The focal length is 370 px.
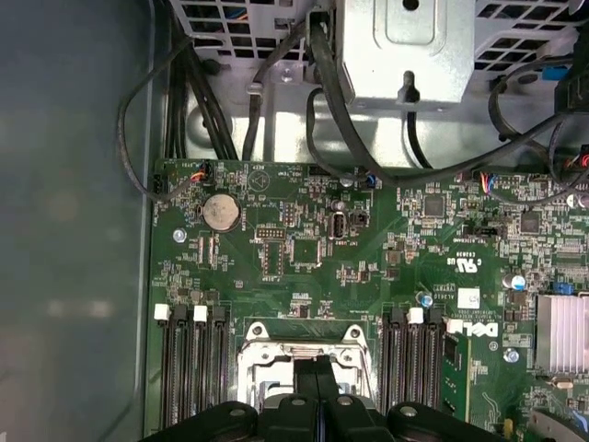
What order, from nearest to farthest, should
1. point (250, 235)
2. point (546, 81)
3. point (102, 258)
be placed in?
point (102, 258), point (250, 235), point (546, 81)

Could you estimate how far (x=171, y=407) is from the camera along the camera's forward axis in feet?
0.67

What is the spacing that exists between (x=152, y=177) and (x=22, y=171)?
9.9 cm

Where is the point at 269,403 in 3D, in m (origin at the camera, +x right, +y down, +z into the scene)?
(-0.007, 0.054, 0.110)

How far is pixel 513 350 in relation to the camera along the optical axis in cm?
21.1

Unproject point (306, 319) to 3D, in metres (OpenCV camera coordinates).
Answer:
(0.008, 0.054, 0.209)

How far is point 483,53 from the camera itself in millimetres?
200

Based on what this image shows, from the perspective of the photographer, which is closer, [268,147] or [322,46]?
[322,46]

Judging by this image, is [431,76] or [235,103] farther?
[235,103]

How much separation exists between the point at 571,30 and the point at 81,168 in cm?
23.1

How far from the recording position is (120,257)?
0.578 feet

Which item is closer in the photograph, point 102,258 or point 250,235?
point 102,258

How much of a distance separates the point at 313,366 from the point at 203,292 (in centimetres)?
8.8

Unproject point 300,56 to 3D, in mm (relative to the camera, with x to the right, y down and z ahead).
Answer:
(5, -98, 212)

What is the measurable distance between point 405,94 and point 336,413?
110 millimetres

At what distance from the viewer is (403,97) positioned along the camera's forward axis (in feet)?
0.44

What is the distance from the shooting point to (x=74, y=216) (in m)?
0.14

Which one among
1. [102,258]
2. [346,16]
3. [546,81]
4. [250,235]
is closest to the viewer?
[346,16]

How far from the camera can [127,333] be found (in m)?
0.19

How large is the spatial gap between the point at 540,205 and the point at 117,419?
25.9 cm

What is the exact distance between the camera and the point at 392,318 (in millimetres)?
191

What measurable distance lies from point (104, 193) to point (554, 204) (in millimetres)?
244

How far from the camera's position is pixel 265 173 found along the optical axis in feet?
0.69
